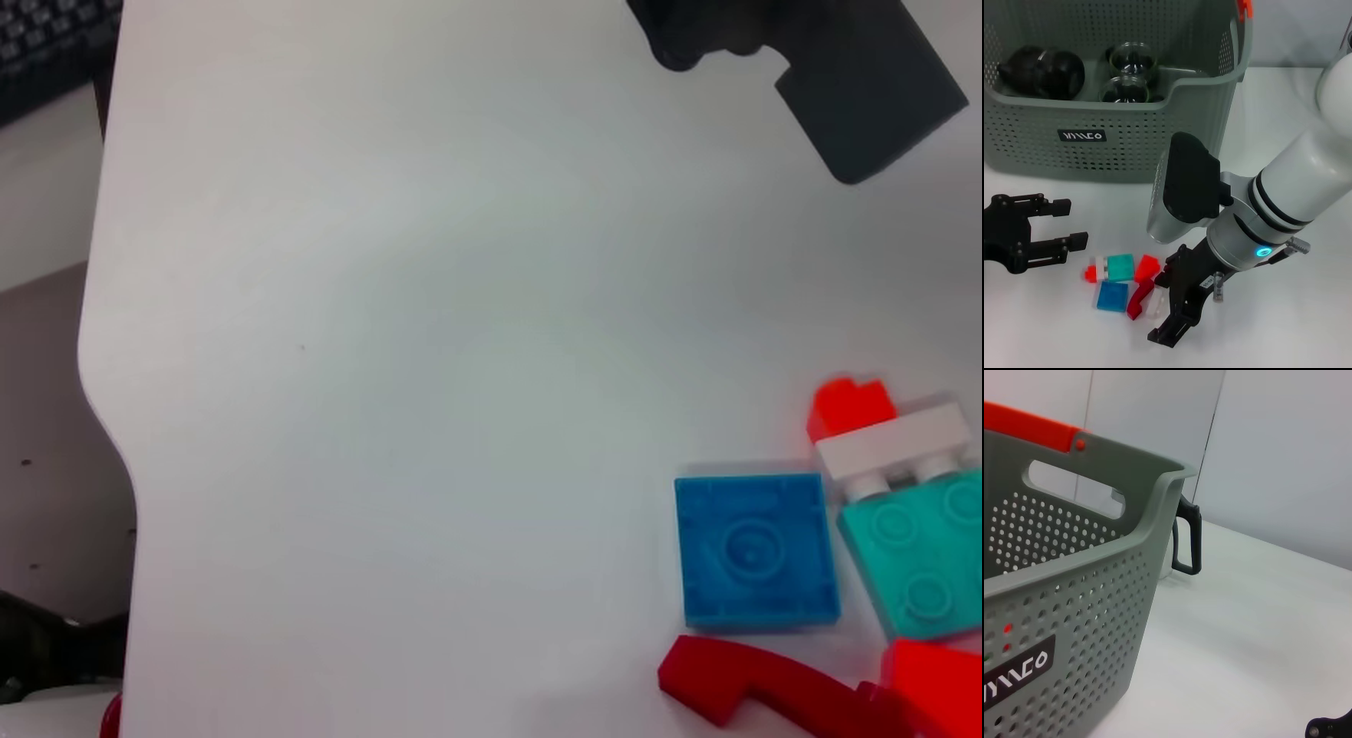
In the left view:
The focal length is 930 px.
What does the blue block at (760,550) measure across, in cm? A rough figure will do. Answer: 3 cm wide.
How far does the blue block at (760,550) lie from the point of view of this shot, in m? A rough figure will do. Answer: About 0.20 m from the camera.
